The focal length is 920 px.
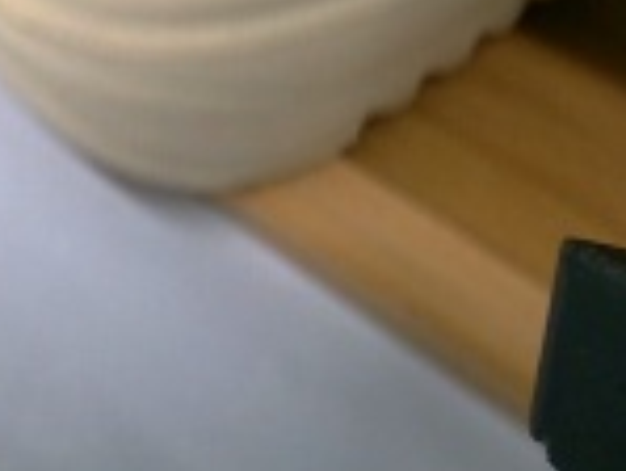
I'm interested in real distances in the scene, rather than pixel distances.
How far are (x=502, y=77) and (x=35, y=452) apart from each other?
4.71 inches

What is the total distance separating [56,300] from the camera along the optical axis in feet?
0.54

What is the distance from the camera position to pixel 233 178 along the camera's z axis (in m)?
0.17

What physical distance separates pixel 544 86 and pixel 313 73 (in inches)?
2.50

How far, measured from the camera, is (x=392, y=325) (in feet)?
0.56

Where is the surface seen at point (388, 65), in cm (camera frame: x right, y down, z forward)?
(1.2, -3.0, 16.9)

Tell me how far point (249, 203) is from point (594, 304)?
88 millimetres

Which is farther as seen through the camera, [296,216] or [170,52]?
[296,216]

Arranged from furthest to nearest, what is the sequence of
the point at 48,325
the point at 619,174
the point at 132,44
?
the point at 619,174 → the point at 48,325 → the point at 132,44

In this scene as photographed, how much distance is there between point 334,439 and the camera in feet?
0.52

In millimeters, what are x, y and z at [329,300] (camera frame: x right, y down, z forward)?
(2, 12, 173)

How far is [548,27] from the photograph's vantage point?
20.9 cm

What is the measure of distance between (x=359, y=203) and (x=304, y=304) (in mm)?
22

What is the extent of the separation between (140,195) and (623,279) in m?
0.11

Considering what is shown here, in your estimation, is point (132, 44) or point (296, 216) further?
point (296, 216)

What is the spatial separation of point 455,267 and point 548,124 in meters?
0.04

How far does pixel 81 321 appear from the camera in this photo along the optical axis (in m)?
0.16

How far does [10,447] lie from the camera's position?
0.15 meters

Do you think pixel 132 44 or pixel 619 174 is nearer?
pixel 132 44

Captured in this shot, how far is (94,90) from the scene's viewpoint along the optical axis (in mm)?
148

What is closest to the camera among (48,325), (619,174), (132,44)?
(132,44)

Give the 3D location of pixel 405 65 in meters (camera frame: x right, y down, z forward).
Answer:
(0.016, -0.031, 0.174)

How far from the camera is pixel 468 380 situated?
167mm
